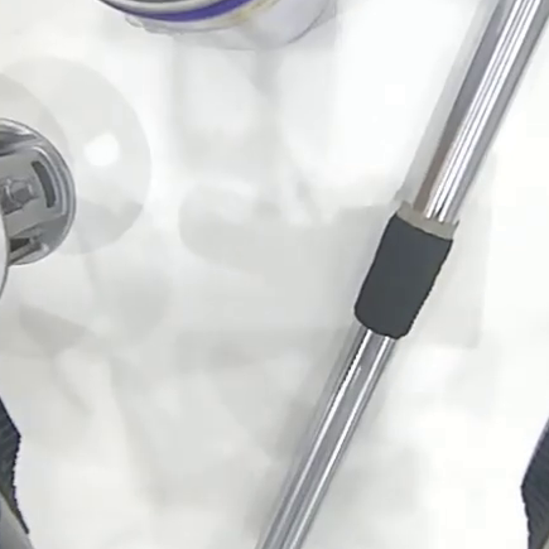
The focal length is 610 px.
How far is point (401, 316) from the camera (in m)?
0.181
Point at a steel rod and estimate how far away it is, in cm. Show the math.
Pixel: (489, 67)
Edges: (394, 210), (453, 236)
Apparent span = √((453 - 394)² + (236 - 210)²) = 64 px
Physical span ≈ 1.8 cm
Distance = focal length · physical span / apparent span = 610 · 1.8 / 64 = 17.2 cm
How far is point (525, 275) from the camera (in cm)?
19.0
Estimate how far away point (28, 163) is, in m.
0.181
